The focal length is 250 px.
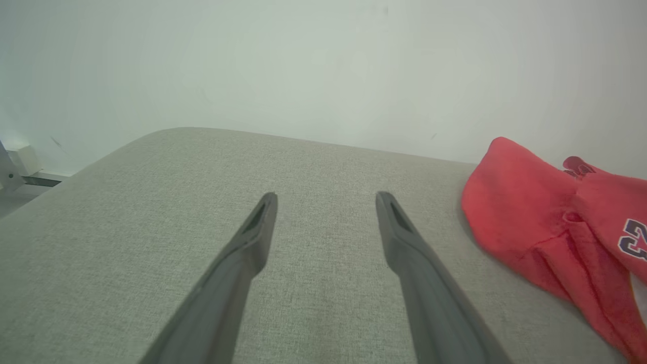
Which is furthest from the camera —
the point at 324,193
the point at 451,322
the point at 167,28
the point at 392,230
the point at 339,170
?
the point at 167,28

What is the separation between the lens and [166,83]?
571 mm

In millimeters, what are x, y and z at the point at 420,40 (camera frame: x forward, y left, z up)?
(519, -209, 329)

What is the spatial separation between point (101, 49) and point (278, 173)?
58.9 cm

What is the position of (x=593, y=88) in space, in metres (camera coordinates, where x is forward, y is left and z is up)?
(0.549, -0.652, 0.249)

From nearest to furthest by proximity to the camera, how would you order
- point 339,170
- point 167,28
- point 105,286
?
point 105,286
point 339,170
point 167,28

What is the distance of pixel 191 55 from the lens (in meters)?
0.543

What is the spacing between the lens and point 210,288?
0.064 metres

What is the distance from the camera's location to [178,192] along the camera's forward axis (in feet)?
0.909

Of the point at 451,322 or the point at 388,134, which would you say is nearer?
the point at 451,322

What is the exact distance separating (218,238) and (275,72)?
46.2 centimetres

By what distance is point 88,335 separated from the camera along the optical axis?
152 mm

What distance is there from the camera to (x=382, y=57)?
0.538 m

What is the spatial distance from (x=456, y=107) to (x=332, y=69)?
314 mm

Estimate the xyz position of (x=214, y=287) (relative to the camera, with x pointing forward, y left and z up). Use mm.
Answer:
(65, 30, -26)

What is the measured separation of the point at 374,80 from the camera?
56.2 cm

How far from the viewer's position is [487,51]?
0.524 meters

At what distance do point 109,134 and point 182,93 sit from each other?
255mm

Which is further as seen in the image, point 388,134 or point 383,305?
point 388,134

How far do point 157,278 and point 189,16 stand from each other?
57.1 centimetres

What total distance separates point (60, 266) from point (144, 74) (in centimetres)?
55.1

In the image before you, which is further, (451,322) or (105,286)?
(105,286)

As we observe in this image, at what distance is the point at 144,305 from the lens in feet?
0.565
